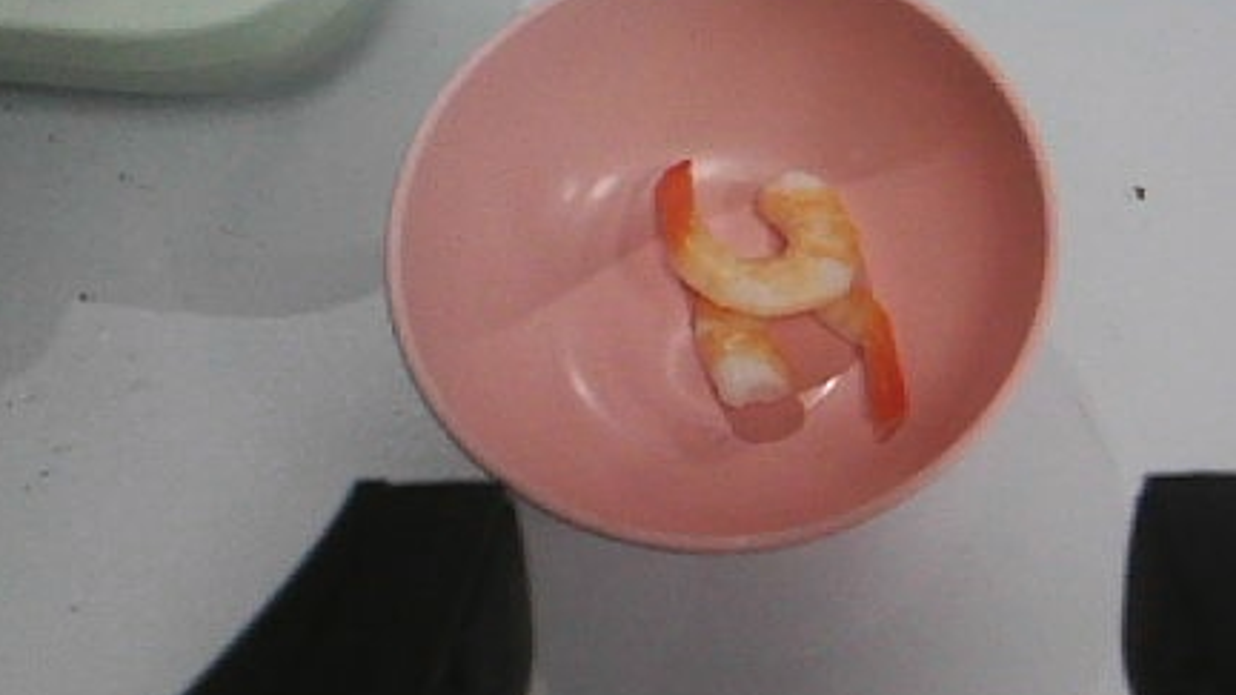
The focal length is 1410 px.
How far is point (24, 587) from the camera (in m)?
0.310
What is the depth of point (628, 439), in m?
0.308
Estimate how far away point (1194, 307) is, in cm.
33.9
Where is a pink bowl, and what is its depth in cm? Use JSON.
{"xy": [756, 64], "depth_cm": 33.1}
